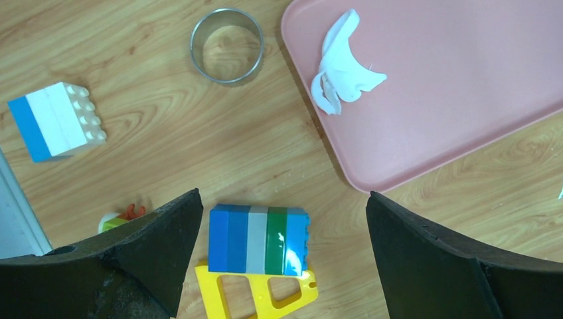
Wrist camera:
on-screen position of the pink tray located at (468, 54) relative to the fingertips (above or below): above
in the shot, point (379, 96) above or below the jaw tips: above
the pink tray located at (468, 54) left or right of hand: right
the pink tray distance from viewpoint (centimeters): 30.7
